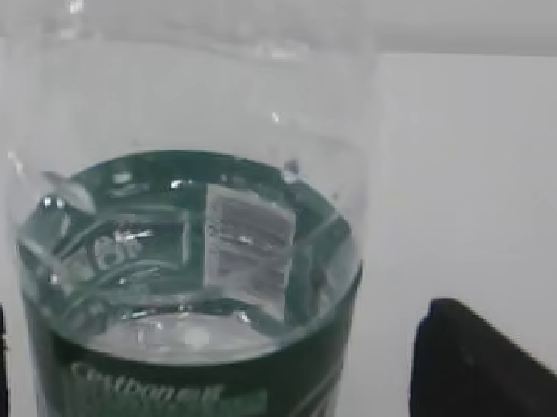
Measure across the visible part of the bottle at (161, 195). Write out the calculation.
Real size ≈ 12.9 cm
Edge pixels: (8, 195), (365, 195)
Apparent size = 365 − 8 = 357 px
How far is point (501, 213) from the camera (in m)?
0.272
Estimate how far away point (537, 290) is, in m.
0.239
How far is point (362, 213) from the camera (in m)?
0.270
